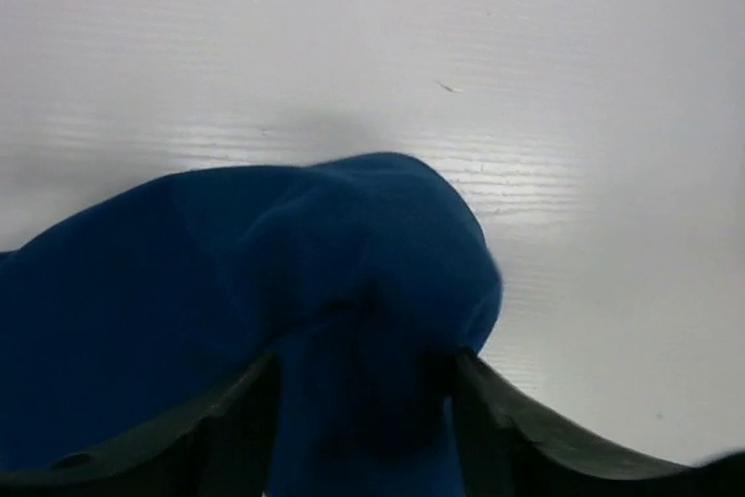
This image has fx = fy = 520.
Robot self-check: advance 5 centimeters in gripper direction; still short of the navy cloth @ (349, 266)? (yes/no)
No.
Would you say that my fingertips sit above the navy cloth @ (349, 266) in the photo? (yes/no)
No.
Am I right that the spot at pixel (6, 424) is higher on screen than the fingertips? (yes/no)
No.
